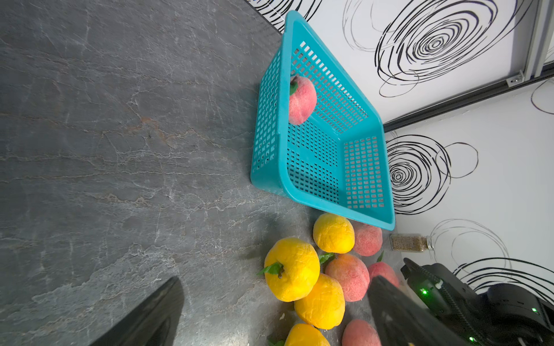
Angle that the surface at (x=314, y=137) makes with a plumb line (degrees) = 90
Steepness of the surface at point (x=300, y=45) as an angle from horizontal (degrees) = 78
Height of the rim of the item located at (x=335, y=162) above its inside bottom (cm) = 10.3
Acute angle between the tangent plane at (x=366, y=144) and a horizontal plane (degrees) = 75
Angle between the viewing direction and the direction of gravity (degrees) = 46
